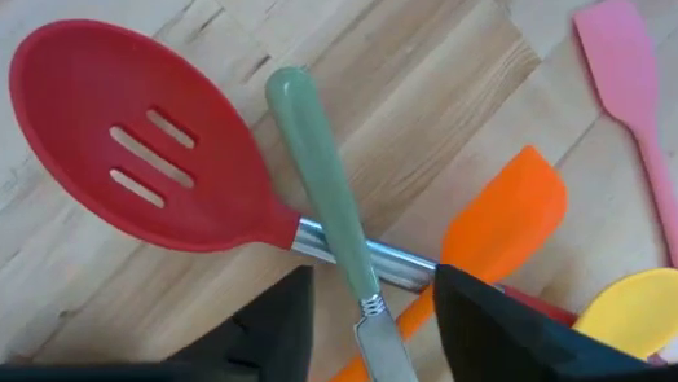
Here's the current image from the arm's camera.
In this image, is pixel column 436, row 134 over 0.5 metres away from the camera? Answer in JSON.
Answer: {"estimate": false}
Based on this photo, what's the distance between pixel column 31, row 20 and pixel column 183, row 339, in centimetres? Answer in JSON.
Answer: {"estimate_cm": 14.3}
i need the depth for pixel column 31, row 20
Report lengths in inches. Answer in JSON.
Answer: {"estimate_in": 6.5}
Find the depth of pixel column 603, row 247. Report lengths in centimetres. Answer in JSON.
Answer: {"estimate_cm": 22.9}
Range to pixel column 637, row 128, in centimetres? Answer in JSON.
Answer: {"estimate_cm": 22.7}
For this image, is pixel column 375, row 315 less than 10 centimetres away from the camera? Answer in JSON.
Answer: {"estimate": false}
